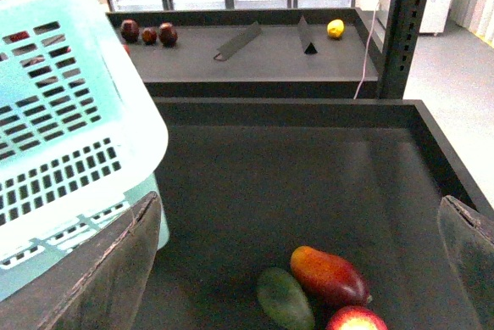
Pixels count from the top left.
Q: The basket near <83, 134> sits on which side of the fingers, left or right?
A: Left, as far as I can tell.
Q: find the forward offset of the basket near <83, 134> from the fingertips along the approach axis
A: 12.5 in in the pointing direction.
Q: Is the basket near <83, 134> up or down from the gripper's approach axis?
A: Move down.
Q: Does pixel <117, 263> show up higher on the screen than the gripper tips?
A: No.
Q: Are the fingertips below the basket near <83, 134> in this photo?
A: Yes.
